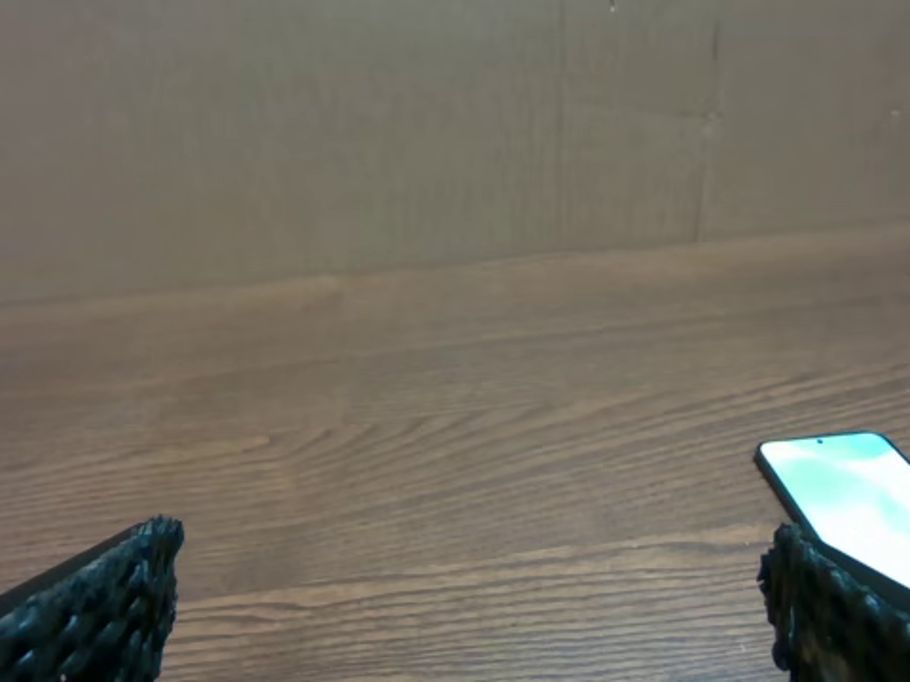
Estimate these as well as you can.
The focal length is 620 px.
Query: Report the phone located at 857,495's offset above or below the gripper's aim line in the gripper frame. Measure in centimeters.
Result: 13.5 cm down
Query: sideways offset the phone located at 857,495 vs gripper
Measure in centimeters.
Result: 19.2 cm right
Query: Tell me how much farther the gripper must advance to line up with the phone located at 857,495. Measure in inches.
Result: approx. 6.9 in
